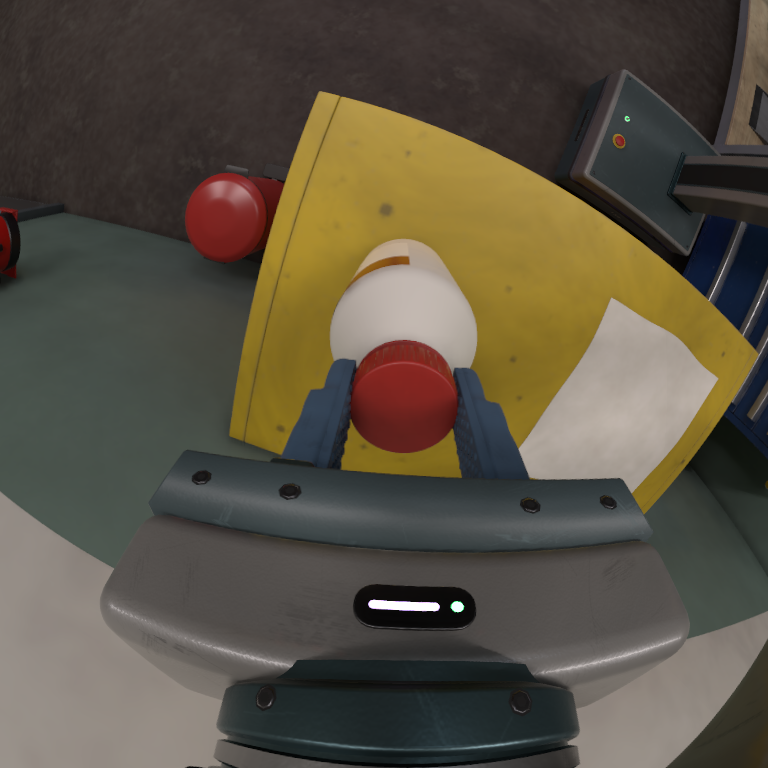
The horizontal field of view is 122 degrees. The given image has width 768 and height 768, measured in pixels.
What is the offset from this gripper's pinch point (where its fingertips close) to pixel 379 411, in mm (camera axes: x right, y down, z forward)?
(-11, 12, -22)

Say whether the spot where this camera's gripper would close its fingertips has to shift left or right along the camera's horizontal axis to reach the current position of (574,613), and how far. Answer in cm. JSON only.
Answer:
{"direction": "right", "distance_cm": 2.3}

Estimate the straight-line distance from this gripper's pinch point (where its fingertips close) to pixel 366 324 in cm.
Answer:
3.3

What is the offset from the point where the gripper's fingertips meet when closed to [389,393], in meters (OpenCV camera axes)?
(-0.007, 0.004, -0.026)

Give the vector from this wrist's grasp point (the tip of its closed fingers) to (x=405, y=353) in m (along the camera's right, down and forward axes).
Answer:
(-0.001, -0.011, -0.026)

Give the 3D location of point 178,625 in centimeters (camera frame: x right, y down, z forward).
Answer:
(-3.1, 3.7, 4.0)

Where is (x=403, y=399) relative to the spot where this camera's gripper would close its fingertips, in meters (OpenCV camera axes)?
(-0.001, 0.007, -0.025)

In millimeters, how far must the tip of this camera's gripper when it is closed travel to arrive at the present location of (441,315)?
38

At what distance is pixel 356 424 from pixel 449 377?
4.2 centimetres

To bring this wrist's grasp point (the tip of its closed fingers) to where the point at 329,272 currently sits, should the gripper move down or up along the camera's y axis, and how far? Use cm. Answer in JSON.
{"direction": "up", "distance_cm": 11.7}

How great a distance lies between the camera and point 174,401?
0.491 meters

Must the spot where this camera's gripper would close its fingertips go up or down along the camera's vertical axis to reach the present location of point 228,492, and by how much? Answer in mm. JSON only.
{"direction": "down", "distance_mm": 23}

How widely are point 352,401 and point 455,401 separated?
4.0cm

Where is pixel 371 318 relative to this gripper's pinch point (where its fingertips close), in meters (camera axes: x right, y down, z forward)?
(-0.015, -0.031, 0.006)

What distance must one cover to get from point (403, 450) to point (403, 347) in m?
0.044

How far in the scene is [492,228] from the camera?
336mm

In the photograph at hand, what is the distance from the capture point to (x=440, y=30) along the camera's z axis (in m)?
0.793

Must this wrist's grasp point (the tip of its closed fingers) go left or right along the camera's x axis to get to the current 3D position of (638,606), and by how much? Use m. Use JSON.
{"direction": "right", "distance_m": 0.036}

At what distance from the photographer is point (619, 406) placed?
42.9 centimetres

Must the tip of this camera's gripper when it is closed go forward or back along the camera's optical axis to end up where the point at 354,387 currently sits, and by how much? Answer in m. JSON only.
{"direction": "back", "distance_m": 0.026}
